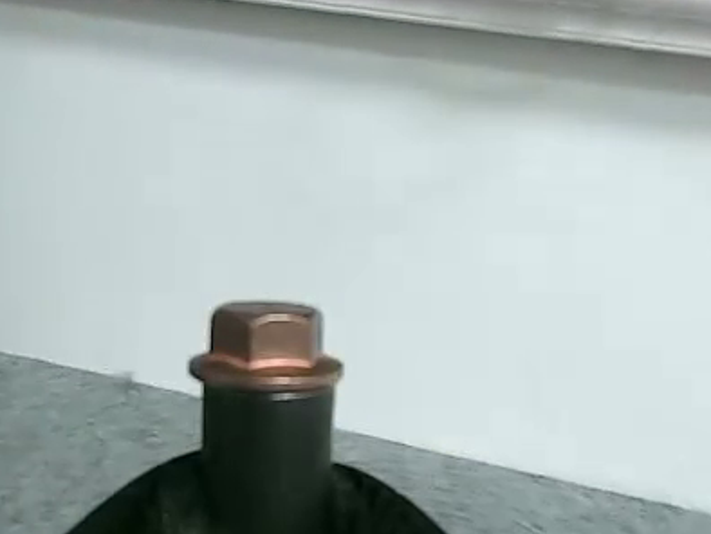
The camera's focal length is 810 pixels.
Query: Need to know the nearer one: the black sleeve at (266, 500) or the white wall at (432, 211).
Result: The black sleeve
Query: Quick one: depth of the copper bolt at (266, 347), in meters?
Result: 0.103 meters
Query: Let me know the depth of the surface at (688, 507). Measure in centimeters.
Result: 45.7 centimeters
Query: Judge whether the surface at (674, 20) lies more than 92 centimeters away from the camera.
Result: Nope
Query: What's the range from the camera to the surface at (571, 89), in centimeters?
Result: 42.5 centimeters
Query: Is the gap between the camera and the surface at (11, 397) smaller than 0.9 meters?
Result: Yep
